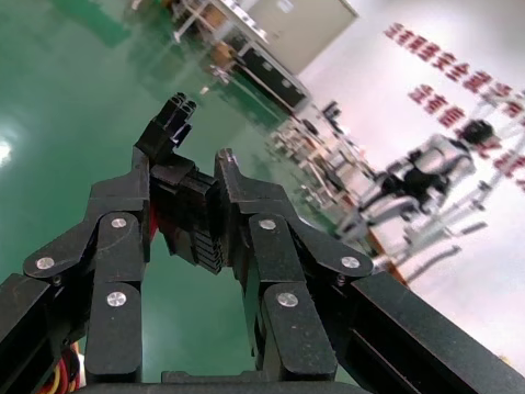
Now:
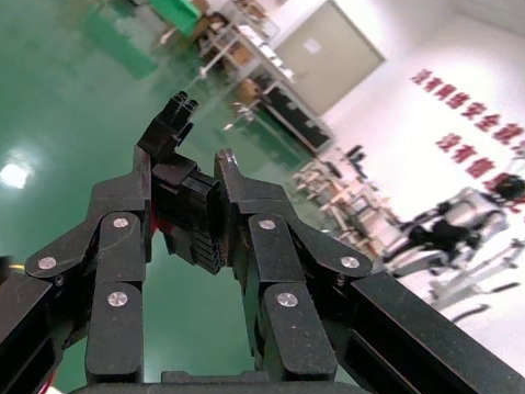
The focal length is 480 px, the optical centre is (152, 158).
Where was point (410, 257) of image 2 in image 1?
[384, 205]
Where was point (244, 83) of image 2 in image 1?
[219, 46]
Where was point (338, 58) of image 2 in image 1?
[311, 16]
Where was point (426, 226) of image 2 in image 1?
[399, 175]
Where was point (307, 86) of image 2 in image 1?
[281, 45]
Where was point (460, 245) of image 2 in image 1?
[430, 190]
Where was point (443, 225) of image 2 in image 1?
[415, 173]
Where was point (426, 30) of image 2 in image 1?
out of view
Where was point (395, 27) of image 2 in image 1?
out of view
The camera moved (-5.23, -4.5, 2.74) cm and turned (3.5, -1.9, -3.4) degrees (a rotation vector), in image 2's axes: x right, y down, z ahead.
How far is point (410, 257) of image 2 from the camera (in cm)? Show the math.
In image 1: (384, 205)
Lens distortion: small
Without the rotation = (384, 205) rotated by (-3.5, 1.9, 3.4) degrees = (402, 250)
Parallax in x = 402 - 410 = -8 px, too small to triangulate
Depth ≈ 421.1 cm
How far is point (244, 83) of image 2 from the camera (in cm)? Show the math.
In image 1: (219, 46)
Lens distortion: small
Without the rotation = (219, 46) rotated by (-3.5, 1.9, 3.4) degrees = (240, 81)
Parallax in x = 240 - 244 = -4 px, too small to triangulate
Depth ≈ 721.2 cm
